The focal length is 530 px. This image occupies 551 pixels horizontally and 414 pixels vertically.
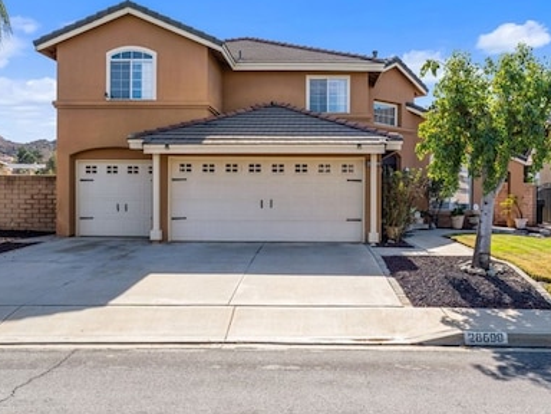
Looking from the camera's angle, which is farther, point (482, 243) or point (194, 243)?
point (194, 243)

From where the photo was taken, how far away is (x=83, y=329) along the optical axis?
7611 mm

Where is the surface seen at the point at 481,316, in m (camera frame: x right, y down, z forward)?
(3.07, 1.64, 7.68)

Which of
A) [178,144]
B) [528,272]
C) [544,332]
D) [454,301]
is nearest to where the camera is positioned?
[544,332]

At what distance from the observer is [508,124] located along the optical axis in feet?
30.6

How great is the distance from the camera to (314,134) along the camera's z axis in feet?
47.9

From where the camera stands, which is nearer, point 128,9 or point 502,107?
point 502,107

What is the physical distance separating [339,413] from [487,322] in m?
3.59

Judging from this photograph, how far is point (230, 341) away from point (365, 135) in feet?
28.9

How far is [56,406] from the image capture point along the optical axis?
5.11 m

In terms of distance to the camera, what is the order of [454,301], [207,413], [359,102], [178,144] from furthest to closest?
[359,102] > [178,144] > [454,301] > [207,413]

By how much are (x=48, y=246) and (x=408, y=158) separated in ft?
48.7

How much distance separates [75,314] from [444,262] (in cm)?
749

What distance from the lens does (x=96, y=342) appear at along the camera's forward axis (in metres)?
7.17

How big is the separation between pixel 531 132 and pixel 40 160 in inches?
2757

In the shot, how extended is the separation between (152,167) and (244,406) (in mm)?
11873

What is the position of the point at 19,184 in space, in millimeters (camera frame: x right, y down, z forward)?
(-8151, -731, 17780)

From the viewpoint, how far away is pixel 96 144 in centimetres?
1669

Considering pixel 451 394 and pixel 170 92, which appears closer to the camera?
pixel 451 394

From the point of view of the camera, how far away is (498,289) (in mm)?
9077

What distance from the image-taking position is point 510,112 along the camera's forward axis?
9.23 m

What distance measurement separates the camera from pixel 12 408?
200 inches

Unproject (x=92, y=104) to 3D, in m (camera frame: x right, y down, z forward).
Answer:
(-5.55, -3.15, 16.69)
